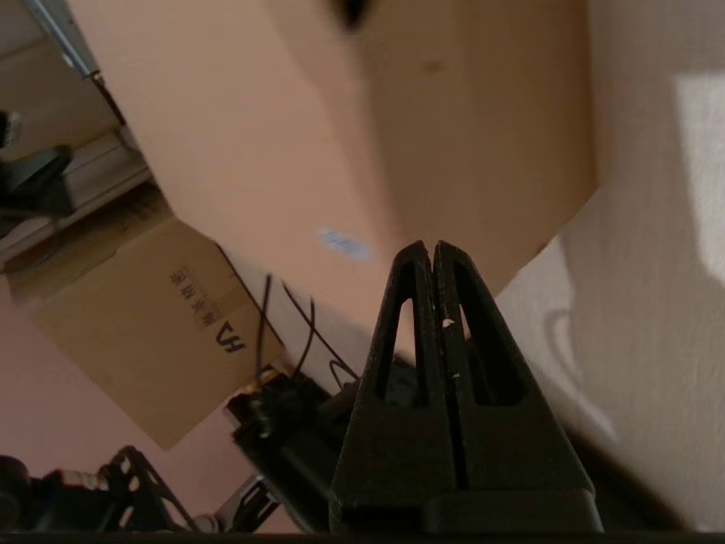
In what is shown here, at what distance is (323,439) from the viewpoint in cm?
44.8

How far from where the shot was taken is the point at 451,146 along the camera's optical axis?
19.2cm

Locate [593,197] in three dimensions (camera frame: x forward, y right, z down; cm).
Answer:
(27.0, 13.2, -4.3)

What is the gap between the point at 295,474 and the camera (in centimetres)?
43.0

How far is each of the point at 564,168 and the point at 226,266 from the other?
1049 mm

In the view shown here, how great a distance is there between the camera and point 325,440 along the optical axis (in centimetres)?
44.6

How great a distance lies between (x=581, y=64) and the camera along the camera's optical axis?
0.23m

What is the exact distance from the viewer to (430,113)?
180mm

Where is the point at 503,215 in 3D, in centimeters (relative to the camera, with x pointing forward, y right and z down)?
(22.1, 6.5, -2.6)

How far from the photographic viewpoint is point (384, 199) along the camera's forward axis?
0.18 metres

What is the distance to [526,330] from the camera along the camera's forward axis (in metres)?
0.41

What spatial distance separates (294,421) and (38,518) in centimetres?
36.0

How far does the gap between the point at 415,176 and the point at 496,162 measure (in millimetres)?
48

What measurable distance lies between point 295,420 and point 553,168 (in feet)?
1.12

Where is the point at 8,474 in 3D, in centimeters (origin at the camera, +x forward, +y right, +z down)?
(57.2, -40.3, 23.2)

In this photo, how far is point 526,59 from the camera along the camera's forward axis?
20.3cm
